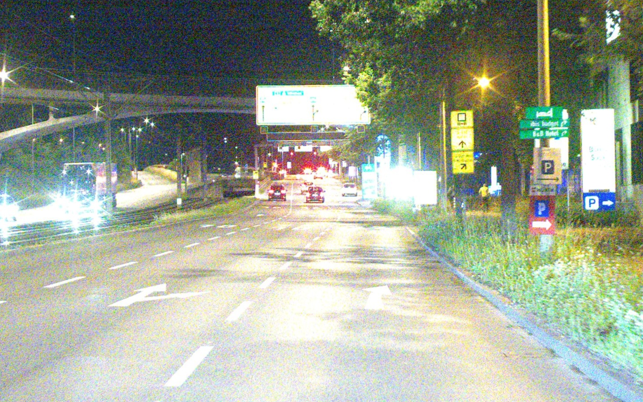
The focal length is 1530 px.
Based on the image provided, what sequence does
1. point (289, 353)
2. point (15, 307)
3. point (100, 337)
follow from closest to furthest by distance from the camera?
point (289, 353)
point (100, 337)
point (15, 307)

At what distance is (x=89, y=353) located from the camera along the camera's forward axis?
567 inches

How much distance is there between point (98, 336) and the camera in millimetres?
16079

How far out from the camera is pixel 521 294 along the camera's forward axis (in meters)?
20.9

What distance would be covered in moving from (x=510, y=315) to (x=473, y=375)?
20.8ft

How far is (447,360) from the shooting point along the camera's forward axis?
46.1 feet

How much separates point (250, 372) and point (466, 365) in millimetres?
1962

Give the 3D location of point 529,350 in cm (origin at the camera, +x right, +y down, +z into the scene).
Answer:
(204, 146, 1497)

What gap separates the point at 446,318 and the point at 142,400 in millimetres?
8236

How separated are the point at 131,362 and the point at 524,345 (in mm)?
4158

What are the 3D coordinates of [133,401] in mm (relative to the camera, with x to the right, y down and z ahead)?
(-1363, 1443, 11118)

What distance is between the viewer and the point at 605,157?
2879 inches

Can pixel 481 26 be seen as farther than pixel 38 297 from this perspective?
Yes

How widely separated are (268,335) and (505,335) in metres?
2.57

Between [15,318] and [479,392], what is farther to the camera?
[15,318]

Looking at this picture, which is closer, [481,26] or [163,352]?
[163,352]

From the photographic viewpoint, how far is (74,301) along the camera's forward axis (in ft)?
68.8

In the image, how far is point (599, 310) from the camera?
16350 mm

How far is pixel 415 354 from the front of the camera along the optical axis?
14728 millimetres

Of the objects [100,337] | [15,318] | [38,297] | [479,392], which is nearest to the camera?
[479,392]

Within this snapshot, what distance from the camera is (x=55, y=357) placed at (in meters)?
14.1

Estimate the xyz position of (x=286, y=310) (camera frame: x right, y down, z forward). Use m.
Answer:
(-0.44, 1.39, 19.67)

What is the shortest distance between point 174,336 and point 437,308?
5.23m
